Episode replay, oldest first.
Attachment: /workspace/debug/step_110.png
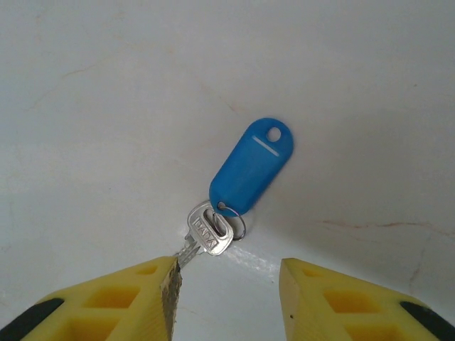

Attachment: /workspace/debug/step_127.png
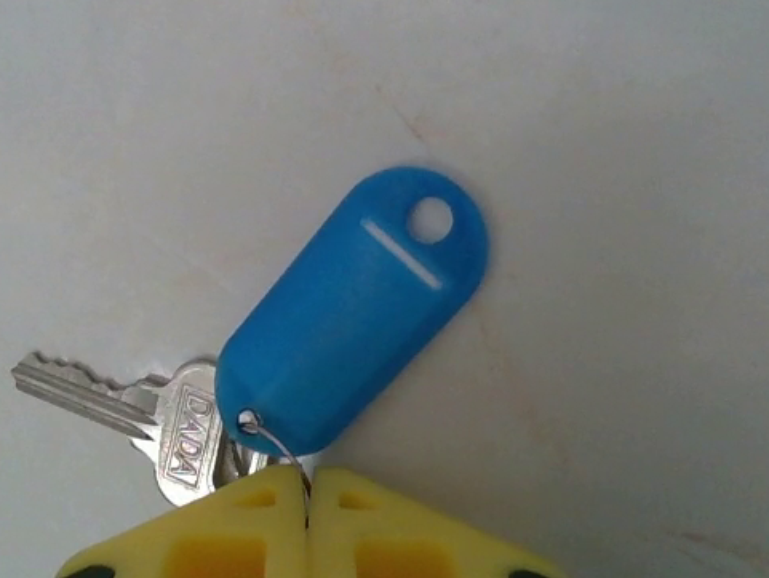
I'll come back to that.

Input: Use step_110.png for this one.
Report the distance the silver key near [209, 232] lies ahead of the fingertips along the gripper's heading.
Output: 0.038m.
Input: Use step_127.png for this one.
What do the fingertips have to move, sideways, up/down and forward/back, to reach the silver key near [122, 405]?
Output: That's 0.032m to the left, 0.004m up and 0.017m forward.
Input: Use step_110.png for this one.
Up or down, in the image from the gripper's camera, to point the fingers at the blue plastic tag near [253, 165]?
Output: Up, in its own frame.
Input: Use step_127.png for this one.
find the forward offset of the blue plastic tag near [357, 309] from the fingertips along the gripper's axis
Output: 0.006m in the pointing direction.
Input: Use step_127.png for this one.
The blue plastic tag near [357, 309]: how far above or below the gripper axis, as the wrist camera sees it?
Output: It's 0.029m up.
